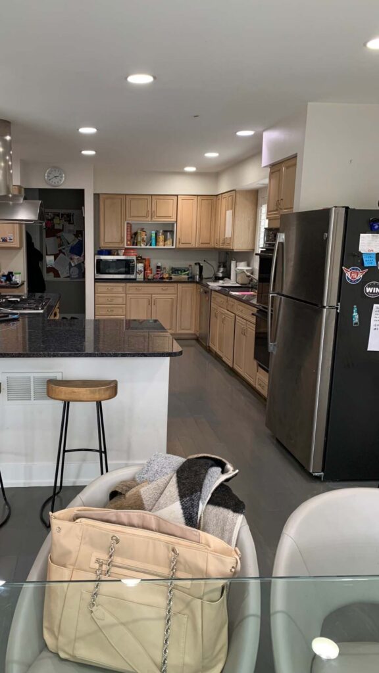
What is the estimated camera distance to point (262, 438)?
3.97m

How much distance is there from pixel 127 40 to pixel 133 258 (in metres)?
5.11

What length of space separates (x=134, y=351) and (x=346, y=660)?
6.12ft

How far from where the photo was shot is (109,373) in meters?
3.03

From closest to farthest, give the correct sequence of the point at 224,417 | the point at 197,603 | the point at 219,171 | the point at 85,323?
the point at 197,603 < the point at 85,323 < the point at 224,417 < the point at 219,171

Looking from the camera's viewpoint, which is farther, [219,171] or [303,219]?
[219,171]

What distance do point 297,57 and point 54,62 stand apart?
1.37 metres

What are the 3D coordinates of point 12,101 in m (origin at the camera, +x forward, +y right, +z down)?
(3.74, -1.33, -1.77)

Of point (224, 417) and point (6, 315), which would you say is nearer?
point (6, 315)

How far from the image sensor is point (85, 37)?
247cm

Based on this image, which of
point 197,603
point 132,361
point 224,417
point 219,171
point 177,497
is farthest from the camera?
point 219,171

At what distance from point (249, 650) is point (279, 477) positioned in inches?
89.9

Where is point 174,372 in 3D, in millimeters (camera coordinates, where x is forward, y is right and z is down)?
(5820, -182, 421)

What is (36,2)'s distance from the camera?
210 centimetres

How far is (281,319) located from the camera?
3648 mm

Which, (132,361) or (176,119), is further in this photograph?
(176,119)

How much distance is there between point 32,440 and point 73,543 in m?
1.98

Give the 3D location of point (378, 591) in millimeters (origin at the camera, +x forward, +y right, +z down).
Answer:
(1218, 465, 628)

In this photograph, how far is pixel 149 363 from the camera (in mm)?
3035

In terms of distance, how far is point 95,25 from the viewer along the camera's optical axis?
91.4 inches

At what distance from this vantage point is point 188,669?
3.52ft

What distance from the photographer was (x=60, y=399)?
8.39ft

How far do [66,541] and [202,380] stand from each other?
4385 millimetres
